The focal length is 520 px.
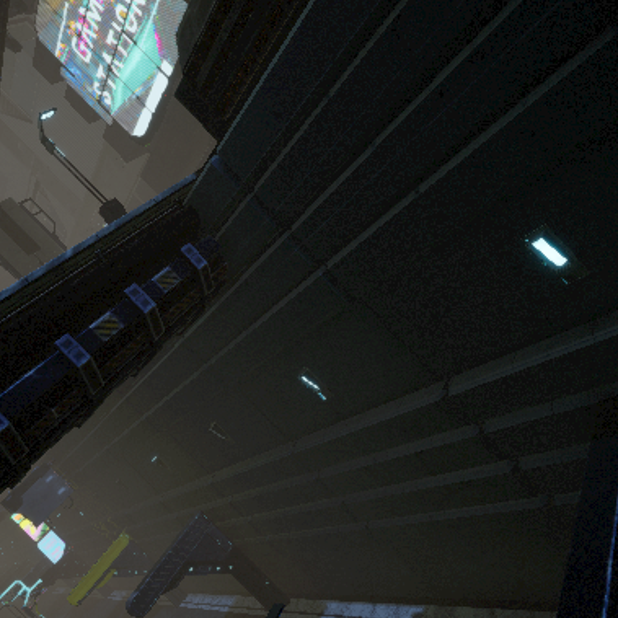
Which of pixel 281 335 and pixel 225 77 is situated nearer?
pixel 225 77

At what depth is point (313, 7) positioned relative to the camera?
6.29 m

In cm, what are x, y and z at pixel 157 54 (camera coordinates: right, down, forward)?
(-681, -1145, 2252)

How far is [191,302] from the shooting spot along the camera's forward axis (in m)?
10.4

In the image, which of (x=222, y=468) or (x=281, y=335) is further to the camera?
(x=222, y=468)

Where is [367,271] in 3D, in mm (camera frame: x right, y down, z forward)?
(1010, -663, 8790)

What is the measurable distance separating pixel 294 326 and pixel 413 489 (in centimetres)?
472

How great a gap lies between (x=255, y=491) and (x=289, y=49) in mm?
14395

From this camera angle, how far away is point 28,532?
42.8 metres

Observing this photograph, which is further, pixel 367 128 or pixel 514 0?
pixel 367 128

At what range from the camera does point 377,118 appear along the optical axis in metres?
6.83

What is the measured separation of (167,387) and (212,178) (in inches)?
342

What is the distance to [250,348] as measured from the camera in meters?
12.4

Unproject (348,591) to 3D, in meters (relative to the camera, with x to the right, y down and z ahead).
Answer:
(1.39, 9.17, 18.94)

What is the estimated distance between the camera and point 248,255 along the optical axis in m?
10.3

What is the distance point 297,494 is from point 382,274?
9.41 meters

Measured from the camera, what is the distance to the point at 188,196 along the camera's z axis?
10.3 m

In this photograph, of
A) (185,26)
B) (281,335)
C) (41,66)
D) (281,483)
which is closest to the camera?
(185,26)

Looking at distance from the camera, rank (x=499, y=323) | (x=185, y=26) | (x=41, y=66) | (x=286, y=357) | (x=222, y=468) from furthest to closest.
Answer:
1. (x=41, y=66)
2. (x=222, y=468)
3. (x=286, y=357)
4. (x=185, y=26)
5. (x=499, y=323)

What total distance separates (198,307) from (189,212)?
1.89 metres

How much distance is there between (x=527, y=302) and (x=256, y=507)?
13.4 metres

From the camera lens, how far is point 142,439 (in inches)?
809

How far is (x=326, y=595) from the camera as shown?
20.3 meters
